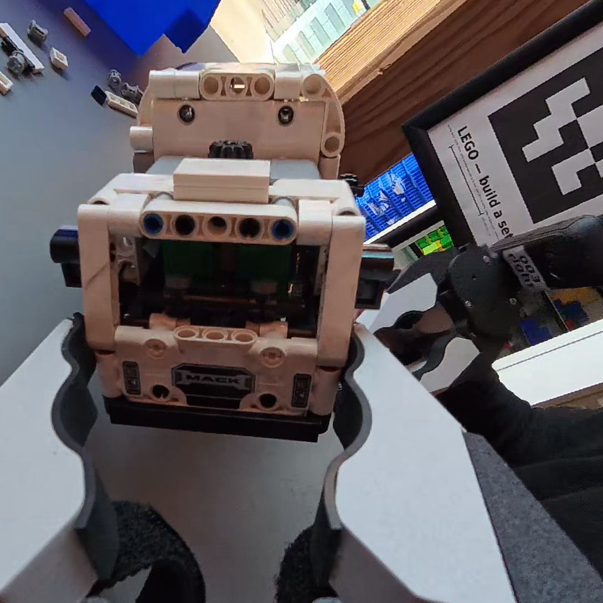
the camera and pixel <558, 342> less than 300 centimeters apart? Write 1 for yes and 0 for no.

1

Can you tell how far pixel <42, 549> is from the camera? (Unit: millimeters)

Around 56 millimeters.

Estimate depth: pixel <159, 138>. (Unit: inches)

About 6.0 inches from the camera.

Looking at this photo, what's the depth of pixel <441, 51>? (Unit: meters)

It's about 0.760 meters away.

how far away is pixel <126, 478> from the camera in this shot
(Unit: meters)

Estimated at 0.146 meters.

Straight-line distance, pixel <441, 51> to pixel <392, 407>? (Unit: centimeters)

That's roughly 77.5 centimeters.

